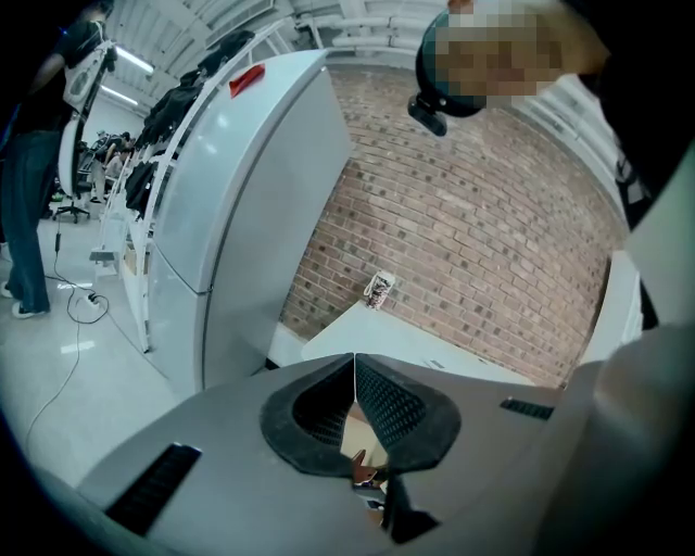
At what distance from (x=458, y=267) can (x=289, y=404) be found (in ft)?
2.929

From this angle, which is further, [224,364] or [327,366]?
[224,364]

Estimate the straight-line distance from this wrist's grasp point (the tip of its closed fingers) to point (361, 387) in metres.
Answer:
0.025

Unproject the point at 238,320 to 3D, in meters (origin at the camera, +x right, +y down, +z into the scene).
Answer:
(-0.451, 0.181, 0.567)

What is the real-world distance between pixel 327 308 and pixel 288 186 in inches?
25.16

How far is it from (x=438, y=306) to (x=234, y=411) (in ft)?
2.886

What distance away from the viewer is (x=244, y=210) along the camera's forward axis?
40.1 centimetres

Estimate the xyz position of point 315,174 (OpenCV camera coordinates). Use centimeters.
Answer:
(-14.8, -42.0, 60.6)

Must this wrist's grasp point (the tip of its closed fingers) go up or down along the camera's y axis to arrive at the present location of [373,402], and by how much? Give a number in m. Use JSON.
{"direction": "down", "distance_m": 0.023}

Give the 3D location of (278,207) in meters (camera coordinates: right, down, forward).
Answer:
(-0.254, -0.237, 0.521)

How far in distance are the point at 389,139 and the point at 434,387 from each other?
112.2cm

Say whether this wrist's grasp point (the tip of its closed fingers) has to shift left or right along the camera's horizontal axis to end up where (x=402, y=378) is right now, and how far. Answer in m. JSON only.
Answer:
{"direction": "right", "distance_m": 0.017}

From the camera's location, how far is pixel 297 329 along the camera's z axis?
3.117ft

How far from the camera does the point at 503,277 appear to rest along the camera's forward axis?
68.1 centimetres

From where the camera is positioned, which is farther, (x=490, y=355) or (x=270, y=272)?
(x=490, y=355)

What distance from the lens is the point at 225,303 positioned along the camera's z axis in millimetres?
471

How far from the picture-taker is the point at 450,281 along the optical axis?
75.1 cm

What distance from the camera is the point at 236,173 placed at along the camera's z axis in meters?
0.311

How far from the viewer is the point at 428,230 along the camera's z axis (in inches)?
30.11

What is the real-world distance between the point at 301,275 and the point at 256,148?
69.0 centimetres

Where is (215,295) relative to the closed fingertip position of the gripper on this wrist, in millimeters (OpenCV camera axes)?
(-428, 9, 311)

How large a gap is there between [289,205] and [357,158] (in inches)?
22.03

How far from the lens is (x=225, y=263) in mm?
415

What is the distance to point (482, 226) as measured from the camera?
69.7 centimetres

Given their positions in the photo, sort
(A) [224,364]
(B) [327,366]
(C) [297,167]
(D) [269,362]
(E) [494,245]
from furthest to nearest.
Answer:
(D) [269,362] → (E) [494,245] → (A) [224,364] → (C) [297,167] → (B) [327,366]

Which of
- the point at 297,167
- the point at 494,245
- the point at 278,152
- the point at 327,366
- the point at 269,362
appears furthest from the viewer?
the point at 269,362
